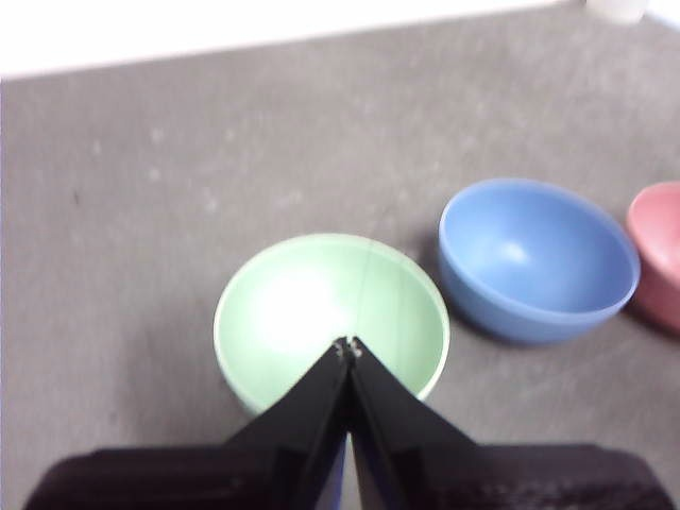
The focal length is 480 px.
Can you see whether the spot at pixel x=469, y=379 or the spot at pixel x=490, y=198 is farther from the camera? The spot at pixel x=490, y=198.
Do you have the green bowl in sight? Yes.
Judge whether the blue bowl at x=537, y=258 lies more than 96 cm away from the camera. No.
